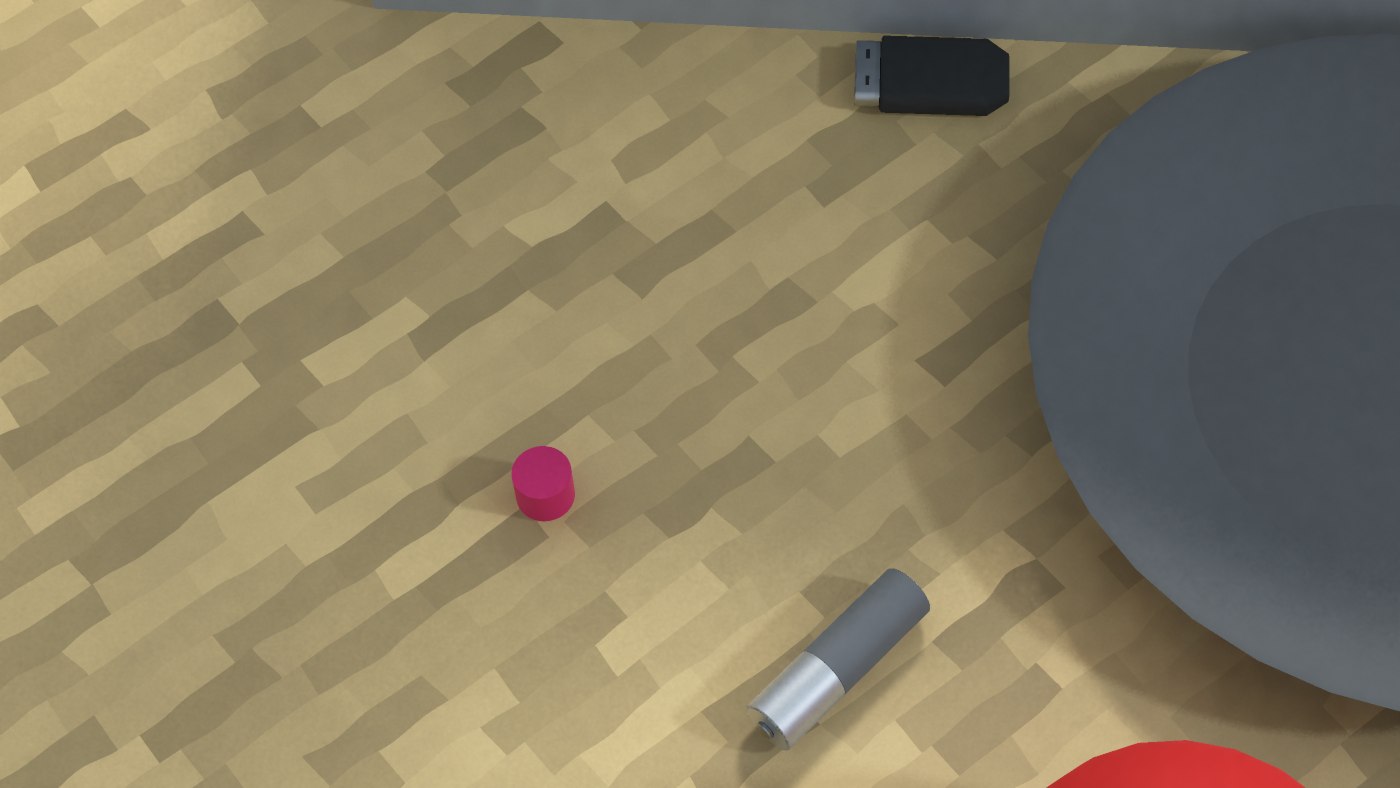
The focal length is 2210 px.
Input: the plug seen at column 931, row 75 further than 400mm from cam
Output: yep
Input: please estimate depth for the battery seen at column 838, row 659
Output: 520mm
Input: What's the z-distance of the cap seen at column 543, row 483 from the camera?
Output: 547mm
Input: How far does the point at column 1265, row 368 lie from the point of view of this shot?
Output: 569mm
